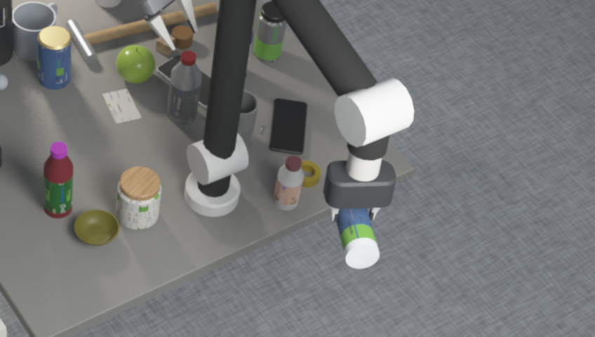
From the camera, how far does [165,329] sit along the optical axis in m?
3.19

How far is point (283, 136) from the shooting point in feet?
8.67

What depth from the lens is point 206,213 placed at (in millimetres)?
2476

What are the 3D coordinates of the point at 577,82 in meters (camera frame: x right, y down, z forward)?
(0.861, -0.264, 4.010)

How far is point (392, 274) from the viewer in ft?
11.19

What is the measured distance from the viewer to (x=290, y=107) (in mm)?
2698

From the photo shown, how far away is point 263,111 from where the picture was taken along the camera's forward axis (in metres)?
2.69

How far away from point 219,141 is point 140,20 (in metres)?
0.57

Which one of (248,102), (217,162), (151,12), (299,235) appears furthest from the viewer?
(299,235)

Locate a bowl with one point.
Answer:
(97,227)

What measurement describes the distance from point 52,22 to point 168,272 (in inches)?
25.29

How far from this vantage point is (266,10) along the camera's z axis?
2.70 m

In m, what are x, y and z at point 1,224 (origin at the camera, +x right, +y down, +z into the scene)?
(-0.546, 0.103, 2.402)

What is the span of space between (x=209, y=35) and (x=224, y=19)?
667 mm

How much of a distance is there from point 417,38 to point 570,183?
0.68 meters

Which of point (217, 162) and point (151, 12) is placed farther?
point (217, 162)

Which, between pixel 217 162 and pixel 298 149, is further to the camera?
pixel 298 149

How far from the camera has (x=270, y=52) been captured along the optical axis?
108.53 inches

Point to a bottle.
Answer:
[184,90]
